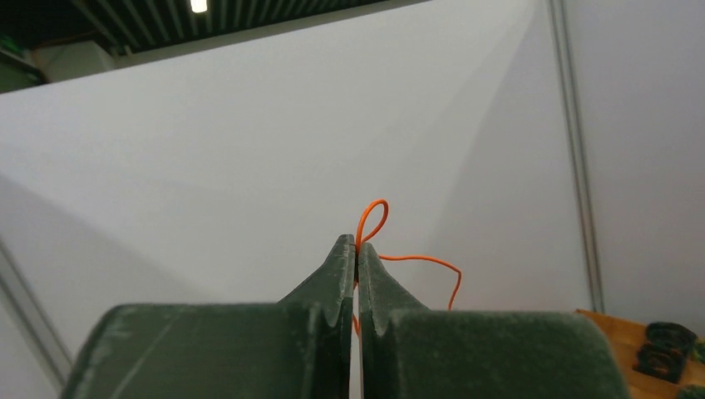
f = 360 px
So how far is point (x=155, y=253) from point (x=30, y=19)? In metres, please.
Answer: Best guess: 2.342 metres.
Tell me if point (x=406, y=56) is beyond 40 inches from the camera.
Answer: No
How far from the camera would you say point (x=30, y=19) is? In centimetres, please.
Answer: I'd estimate 201.7 centimetres.
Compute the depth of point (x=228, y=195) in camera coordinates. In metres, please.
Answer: It's 0.651 metres away.
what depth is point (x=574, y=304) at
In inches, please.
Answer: Roughly 41.1 inches.
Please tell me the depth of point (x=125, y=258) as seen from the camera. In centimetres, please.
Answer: Looks like 60.7 centimetres.
